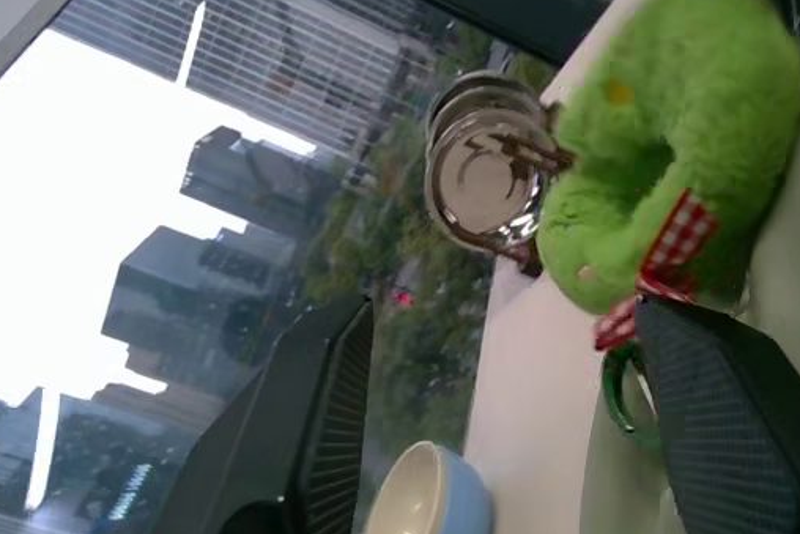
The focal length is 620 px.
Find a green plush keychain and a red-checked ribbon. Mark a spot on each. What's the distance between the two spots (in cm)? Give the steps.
Green plush keychain: pixel (693, 101), depth ≈ 9.1 cm
Red-checked ribbon: pixel (690, 224), depth ≈ 9.6 cm
Difference across the image ≈ 1.8 cm
Depth difference = 9.6 - 9.1 = 0.5 cm
Distance = √(difference across the image² + depth difference²) = √(1.8² + 0.5²) = 1.9 cm
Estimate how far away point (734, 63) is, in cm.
8.7
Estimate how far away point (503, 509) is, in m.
0.463
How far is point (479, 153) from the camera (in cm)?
61.6
